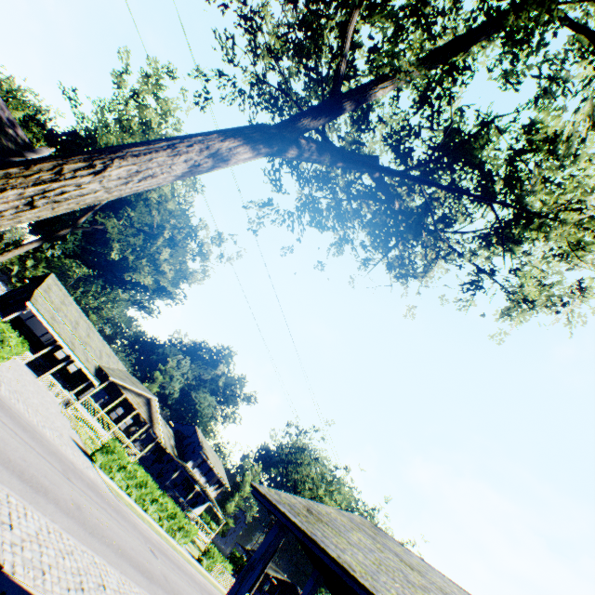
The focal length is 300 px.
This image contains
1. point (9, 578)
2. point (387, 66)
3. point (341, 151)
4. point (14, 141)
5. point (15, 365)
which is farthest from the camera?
point (14, 141)

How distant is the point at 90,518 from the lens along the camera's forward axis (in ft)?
44.8

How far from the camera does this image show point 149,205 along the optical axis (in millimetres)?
28922

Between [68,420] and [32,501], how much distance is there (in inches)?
777

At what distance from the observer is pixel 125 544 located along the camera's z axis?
15266 millimetres

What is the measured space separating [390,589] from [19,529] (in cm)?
1006

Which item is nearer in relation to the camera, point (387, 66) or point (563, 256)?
point (387, 66)

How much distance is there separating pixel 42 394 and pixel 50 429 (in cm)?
807

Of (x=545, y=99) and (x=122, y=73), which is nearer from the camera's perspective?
(x=545, y=99)

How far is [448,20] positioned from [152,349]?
77.8 metres

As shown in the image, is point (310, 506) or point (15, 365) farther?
point (15, 365)

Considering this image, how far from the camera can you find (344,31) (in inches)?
182

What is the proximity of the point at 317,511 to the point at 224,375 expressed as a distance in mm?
73458

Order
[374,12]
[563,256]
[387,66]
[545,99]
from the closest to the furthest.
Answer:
1. [545,99]
2. [374,12]
3. [387,66]
4. [563,256]

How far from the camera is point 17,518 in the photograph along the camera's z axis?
28.0 feet

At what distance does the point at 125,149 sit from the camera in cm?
310

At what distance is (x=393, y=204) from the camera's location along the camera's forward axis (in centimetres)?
997

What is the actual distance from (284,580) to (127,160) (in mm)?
80392

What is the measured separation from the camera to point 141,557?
52.3ft

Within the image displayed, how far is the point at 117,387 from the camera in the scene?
35.5 metres

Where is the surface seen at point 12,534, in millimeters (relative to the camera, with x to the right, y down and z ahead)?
(-7498, 6226, 7828)

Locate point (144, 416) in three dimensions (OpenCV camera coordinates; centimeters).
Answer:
(-1770, 1383, 3444)

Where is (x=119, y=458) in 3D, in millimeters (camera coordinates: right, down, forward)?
(-14400, 13046, 24062)
